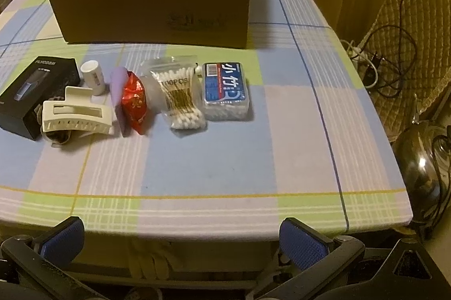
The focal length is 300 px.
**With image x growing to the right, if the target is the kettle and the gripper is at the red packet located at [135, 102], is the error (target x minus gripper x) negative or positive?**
Positive.

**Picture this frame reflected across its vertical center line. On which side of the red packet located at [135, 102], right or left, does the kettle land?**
Left.

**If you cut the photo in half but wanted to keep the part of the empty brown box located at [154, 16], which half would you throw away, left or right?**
Right.

